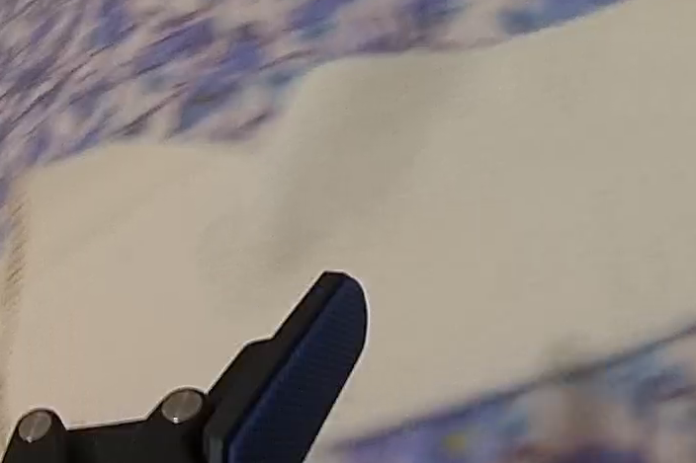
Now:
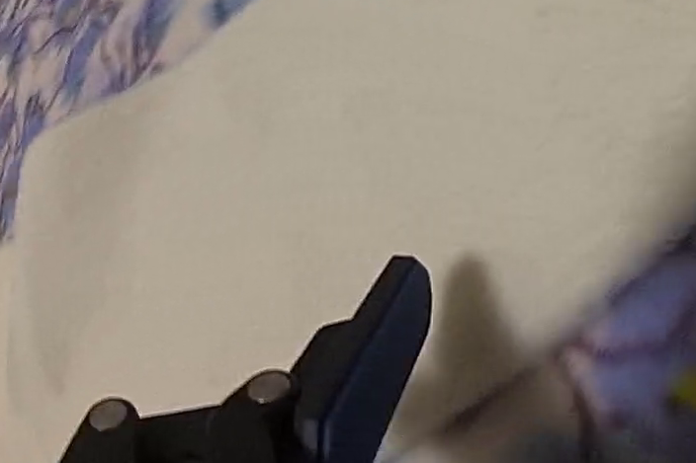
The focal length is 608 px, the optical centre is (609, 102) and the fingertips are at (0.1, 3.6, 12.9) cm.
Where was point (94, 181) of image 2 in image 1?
[373, 115]
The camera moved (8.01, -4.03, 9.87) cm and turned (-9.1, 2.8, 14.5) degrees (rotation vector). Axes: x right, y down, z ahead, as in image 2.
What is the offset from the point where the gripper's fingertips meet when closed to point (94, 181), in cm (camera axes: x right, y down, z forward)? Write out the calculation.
Same point in image 1: (373, 115)
Lens distortion: too large to triangulate
Estimated depth: about 18.1 cm
Right of the camera: about -21.2 cm
Down from the camera: about 3.2 cm
Offset = (right, down, depth) - fingertips = (-21.2, 3.2, 18.1) - (0.1, 3.6, 12.9) = (-21.3, -0.4, 5.2) cm
Between the fingers? no
